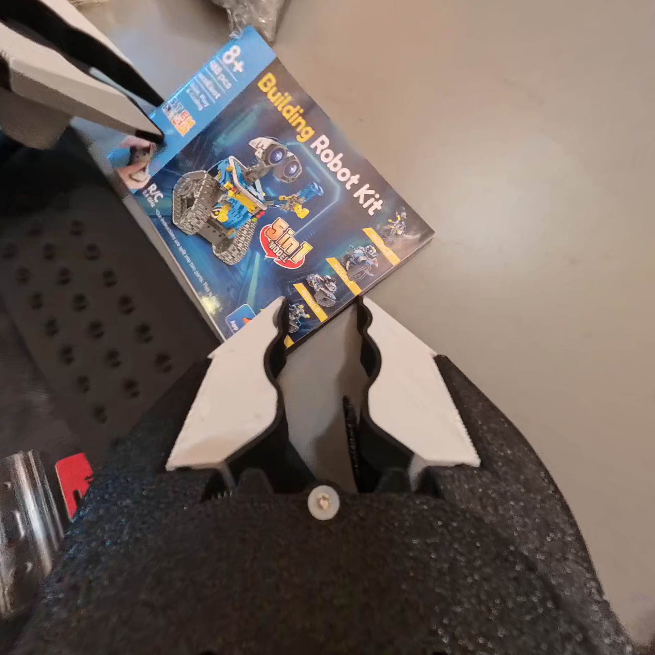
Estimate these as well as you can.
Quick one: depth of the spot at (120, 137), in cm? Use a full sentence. The depth of the spot at (120, 137) is 19.5 cm.
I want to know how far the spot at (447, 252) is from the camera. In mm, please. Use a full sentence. Seen from the camera, the spot at (447, 252) lies at a depth of 149 mm.
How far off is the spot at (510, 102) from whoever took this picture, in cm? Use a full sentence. The camera sees the spot at (510, 102) at a depth of 14.8 cm.
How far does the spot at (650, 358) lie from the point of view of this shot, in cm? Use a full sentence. The spot at (650, 358) has a depth from the camera of 12.8 cm.
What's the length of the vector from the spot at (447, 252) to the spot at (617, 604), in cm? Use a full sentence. distance from the spot at (447, 252) to the spot at (617, 604) is roughly 17.9 cm
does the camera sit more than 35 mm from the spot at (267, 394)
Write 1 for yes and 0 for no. 1
